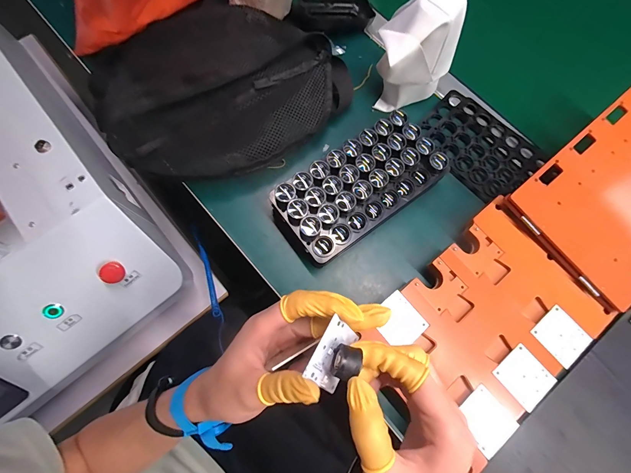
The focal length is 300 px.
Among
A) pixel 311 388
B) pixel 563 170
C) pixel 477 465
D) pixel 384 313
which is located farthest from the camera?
pixel 563 170

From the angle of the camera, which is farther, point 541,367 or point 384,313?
point 541,367

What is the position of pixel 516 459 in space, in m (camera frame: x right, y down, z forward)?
(0.204, 0.227, 0.308)

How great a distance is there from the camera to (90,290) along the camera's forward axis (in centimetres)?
41.7

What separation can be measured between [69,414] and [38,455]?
28.6 cm

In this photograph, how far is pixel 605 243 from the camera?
32.2 cm

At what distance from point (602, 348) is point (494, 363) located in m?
0.14

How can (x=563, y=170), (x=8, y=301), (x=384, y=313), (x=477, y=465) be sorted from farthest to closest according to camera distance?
(x=8, y=301) > (x=563, y=170) > (x=477, y=465) > (x=384, y=313)

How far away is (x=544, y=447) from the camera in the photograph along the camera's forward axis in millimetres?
309

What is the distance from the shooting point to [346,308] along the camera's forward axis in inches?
7.89

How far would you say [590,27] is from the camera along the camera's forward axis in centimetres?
61.4

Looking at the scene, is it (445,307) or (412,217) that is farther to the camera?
(412,217)

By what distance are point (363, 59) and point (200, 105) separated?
9.49 inches

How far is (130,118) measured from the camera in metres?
0.36

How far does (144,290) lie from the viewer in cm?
45.1

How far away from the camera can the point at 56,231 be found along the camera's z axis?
37.6cm

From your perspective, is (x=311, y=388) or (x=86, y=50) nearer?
(x=311, y=388)

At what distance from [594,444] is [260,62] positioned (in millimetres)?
569

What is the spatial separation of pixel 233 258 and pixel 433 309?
34.4cm

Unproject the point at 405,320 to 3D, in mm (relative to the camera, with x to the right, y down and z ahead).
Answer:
(93, 87, 313)

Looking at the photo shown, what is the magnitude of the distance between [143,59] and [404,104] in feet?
1.08

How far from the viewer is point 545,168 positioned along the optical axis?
336 mm

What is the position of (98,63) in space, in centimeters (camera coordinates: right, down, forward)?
(-28.8, -22.9, 40.1)
